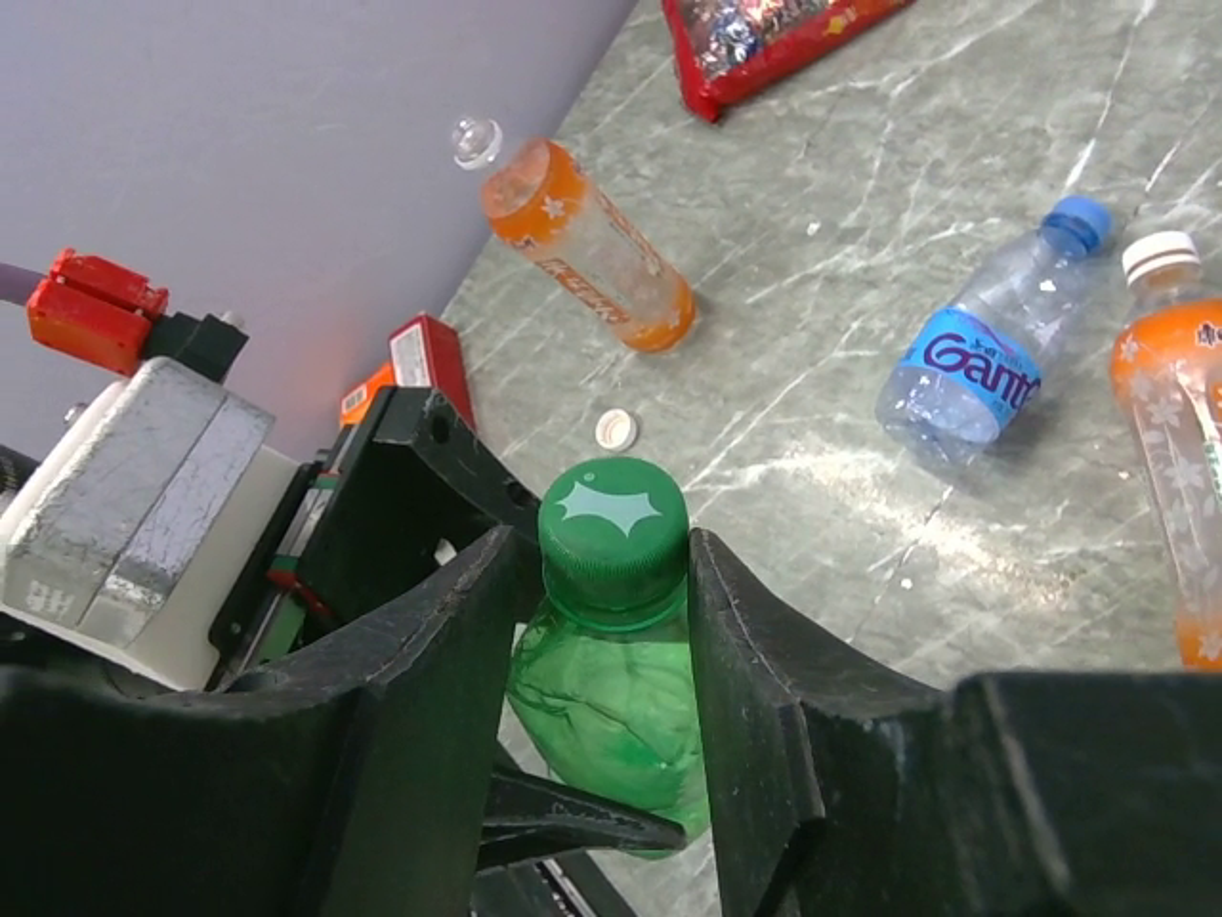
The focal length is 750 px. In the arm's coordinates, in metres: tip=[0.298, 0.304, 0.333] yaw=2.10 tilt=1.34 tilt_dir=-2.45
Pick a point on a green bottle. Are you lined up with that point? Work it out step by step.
Green bottle: pixel (600, 677)
Going straight down, the gripper lands at: (598, 547)
Offset right in the picture ≈ -0.020 m
Offset up in the picture ≈ -0.021 m
Picture right, in the arm's axes = (cos(yaw), sin(yaw)) = (cos(2.10), sin(2.10)) = (-0.505, 0.863)
Picture up, in the arm's axes = (-sin(yaw), cos(yaw)) = (-0.863, -0.505)
Move = offset right × picture right + offset up × picture up = -0.020 × (-0.505, 0.863) + (-0.021) × (-0.863, -0.505) = (0.028, -0.007) m
New position = tip + move = (0.298, 0.304) + (0.028, -0.007) = (0.326, 0.297) m
Length of the move = √(0.028² + (-0.007)²) = 0.029 m
Lined up (within 0.02 m)? 0.029 ≥ 0.02, so no
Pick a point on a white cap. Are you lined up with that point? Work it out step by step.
White cap: pixel (1165, 249)
Going straight down, the gripper lands at: (598, 547)
Offset right in the picture ≈ 0.137 m
Offset up in the picture ≈ 0.194 m
Picture right, in the arm's axes = (cos(yaw), sin(yaw)) = (cos(2.10), sin(2.10)) = (-0.505, 0.863)
Picture up, in the arm's axes = (-sin(yaw), cos(yaw)) = (-0.863, -0.505)
Move = offset right × picture right + offset up × picture up = 0.137 × (-0.505, 0.863) + 0.194 × (-0.863, -0.505) = (-0.237, 0.020) m
New position = tip + move = (0.298, 0.304) + (-0.237, 0.020) = (0.061, 0.324) m
Length of the move = √((-0.237)² + 0.020²) = 0.238 m
Lined up (within 0.02 m)? 0.238 ≥ 0.02, so no
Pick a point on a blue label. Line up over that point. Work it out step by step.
Blue label: pixel (957, 344)
Going straight down, the gripper lands at: (598, 547)
Offset right in the picture ≈ 0.041 m
Offset up in the picture ≈ 0.160 m
Picture right, in the arm's axes = (cos(yaw), sin(yaw)) = (cos(2.10), sin(2.10)) = (-0.505, 0.863)
Picture up, in the arm's axes = (-sin(yaw), cos(yaw)) = (-0.863, -0.505)
Move = offset right × picture right + offset up × picture up = 0.041 × (-0.505, 0.863) + 0.160 × (-0.863, -0.505) = (-0.159, -0.045) m
New position = tip + move = (0.298, 0.304) + (-0.159, -0.045) = (0.139, 0.259) m
Length of the move = √((-0.159)² + (-0.045)²) = 0.165 m
Lined up before moving (within 0.02 m)? 0.165 ≥ 0.02, so no
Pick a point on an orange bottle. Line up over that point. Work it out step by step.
Orange bottle: pixel (1169, 352)
Going straight down, the gripper lands at: (598, 547)
Offset right in the picture ≈ 0.124 m
Offset up in the picture ≈ 0.133 m
Picture right, in the arm's axes = (cos(yaw), sin(yaw)) = (cos(2.10), sin(2.10)) = (-0.505, 0.863)
Picture up, in the arm's axes = (-sin(yaw), cos(yaw)) = (-0.863, -0.505)
Move = offset right × picture right + offset up × picture up = 0.124 × (-0.505, 0.863) + 0.133 × (-0.863, -0.505) = (-0.177, 0.040) m
New position = tip + move = (0.298, 0.304) + (-0.177, 0.040) = (0.121, 0.344) m
Length of the move = √((-0.177)² + 0.040²) = 0.181 m
Lined up before moving (within 0.02 m)? 0.181 ≥ 0.02, so no
